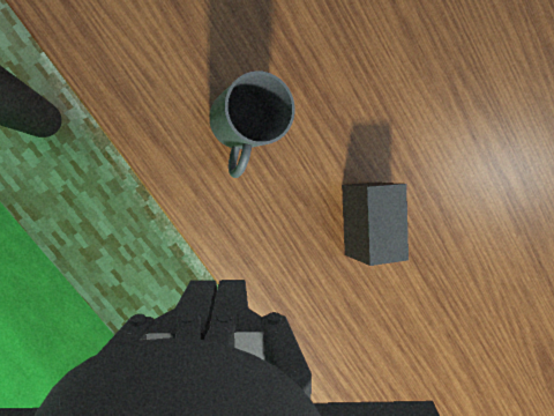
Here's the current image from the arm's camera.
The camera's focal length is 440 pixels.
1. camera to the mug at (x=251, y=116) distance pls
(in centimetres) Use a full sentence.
The depth of the mug at (x=251, y=116) is 54.5 cm.
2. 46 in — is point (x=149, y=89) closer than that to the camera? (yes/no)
yes
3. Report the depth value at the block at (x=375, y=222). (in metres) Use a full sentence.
The distance from the camera to the block at (x=375, y=222) is 0.532 m.
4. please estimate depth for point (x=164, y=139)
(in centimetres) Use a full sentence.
From the lens, point (x=164, y=139) is about 52.0 cm away.
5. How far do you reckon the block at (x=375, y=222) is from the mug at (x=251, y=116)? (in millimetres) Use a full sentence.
The segment joining the block at (x=375, y=222) and the mug at (x=251, y=116) has a length of 202 mm.
